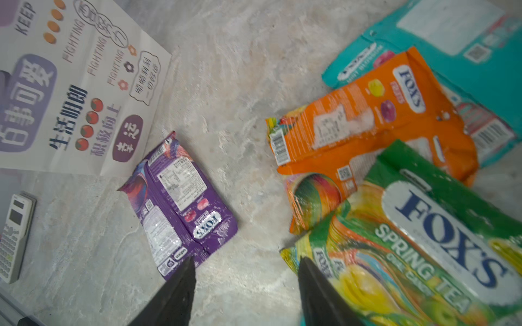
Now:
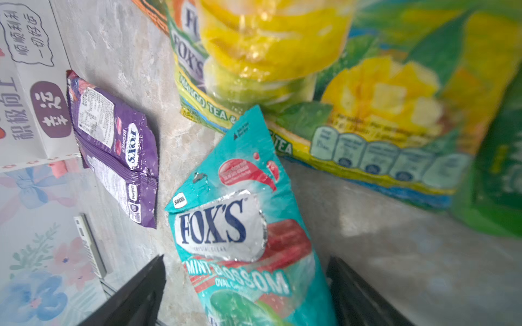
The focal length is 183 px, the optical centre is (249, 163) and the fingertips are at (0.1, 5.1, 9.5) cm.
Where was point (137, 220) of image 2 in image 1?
[163, 273]
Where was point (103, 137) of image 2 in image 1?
[177, 198]
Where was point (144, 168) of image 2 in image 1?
[205, 244]
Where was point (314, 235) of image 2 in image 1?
out of view
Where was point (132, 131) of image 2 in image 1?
[214, 217]
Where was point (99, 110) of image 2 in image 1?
[187, 178]
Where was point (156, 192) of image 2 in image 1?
[199, 262]
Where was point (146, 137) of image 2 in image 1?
[228, 231]
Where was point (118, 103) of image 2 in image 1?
[210, 188]
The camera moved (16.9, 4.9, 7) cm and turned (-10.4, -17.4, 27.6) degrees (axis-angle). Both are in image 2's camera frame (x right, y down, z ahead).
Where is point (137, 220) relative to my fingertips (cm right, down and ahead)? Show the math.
Match in image 1: (163, 273)
Lens distortion: small
With the camera's turn undone = (163, 273) rotated by (10.4, 17.4, -27.6) degrees = (271, 240)
Shift in x = 271 − 137 = 134 px
Pixels from centre = 271 − 249 = 22 px
Depth = (focal length × move right − pixels from centre × move ahead) / shift = (183 × 16.9 − 22 × 7) / 134 = (3092.7 − 154) / 134 = 2938.7 / 134 = 21.9 cm
Right of the camera ≈ -13.4 cm
Down from the camera ≈ 6.4 cm
From the fingertips = (right, down, depth) − fingertips = (-13.4, 6.4, 21.9) − (0.1, 5.1, 9.5) = (-13.5, 1.3, 12.4) cm
If I closed now, would that point be between the fingertips? no
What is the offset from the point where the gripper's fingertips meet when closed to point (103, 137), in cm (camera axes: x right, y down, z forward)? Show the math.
Match in image 1: (177, 198)
Lens distortion: small
With the camera's turn undone = (177, 198) rotated by (10.4, 17.4, -27.6) degrees = (250, 179)
Shift in x = 250 − 103 = 147 px
Pixels from centre = 250 − 249 = 1 px
Depth = (focal length × move right − pixels from centre × move ahead) / shift = (183 × 16.9 − 1 × 7) / 147 = (3092.7 − 7) / 147 = 3085.7 / 147 = 21.0 cm
Right of the camera ≈ -16.8 cm
Down from the camera ≈ -2.8 cm
From the fingertips = (right, down, depth) − fingertips = (-16.8, -2.8, 21.0) − (0.1, 5.1, 9.5) = (-16.9, -7.9, 11.5) cm
If I closed now, would that point be between the fingertips? no
